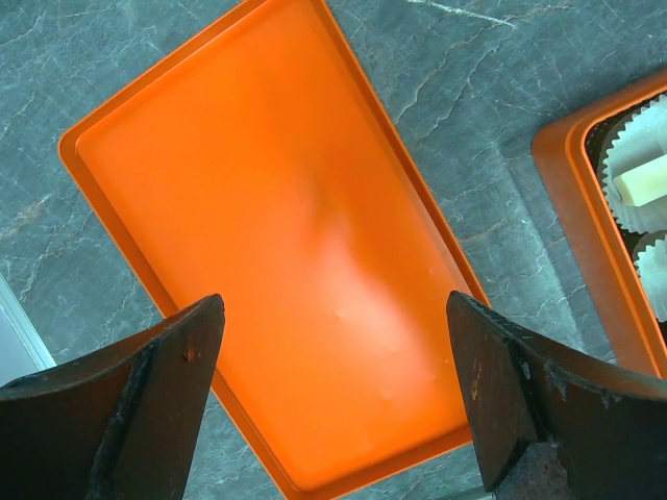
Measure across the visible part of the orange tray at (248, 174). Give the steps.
True size ≈ 33.1 cm
Opposite edges: (174, 53), (438, 454)
Size in pixels = √((438 - 174)² + (454 - 53)²) = 480 px
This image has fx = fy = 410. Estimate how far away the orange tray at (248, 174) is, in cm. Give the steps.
Depth = focal length · true size / size in pixels = 410 · 33.1 / 480 = 28.3 cm
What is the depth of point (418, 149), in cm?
26.0
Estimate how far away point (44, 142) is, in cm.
28.5
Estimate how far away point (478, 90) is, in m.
0.25
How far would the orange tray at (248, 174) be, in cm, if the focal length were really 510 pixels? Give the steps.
Depth = focal length · true size / size in pixels = 510 · 33.1 / 480 = 35.2 cm
